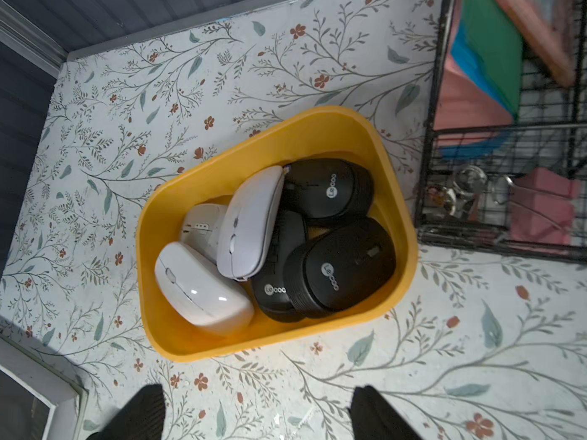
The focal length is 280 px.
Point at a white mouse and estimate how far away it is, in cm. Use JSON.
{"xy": [209, 299], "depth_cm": 26.4}
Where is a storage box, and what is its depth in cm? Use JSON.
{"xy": [329, 131], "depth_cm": 24.9}
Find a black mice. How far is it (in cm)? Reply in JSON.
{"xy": [290, 227], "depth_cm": 25.5}
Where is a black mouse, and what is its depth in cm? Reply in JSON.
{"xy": [327, 185], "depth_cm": 25.4}
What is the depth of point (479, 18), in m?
0.155
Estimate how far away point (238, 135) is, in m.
0.351
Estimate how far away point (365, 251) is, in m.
0.224
